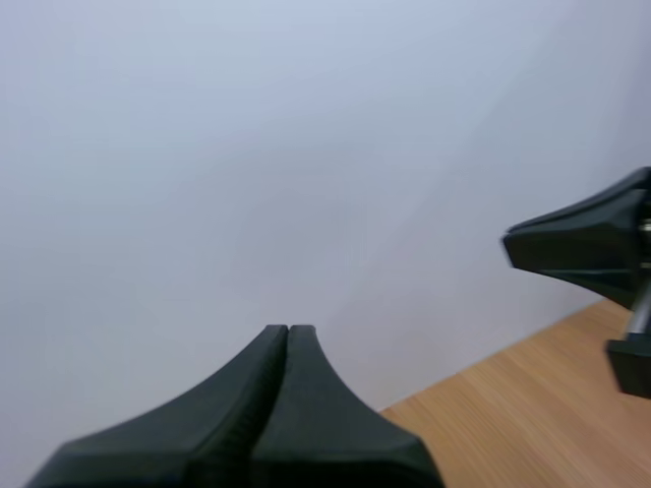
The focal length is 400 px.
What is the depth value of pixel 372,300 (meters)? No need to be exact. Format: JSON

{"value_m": 0.50}

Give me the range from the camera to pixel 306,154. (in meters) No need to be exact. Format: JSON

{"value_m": 0.40}

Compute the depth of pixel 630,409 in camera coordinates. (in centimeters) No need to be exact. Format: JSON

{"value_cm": 52}

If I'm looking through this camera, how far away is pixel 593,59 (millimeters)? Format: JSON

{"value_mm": 483}

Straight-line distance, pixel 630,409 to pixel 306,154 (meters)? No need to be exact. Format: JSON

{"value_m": 0.53}

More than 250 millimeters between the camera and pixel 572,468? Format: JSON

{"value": true}

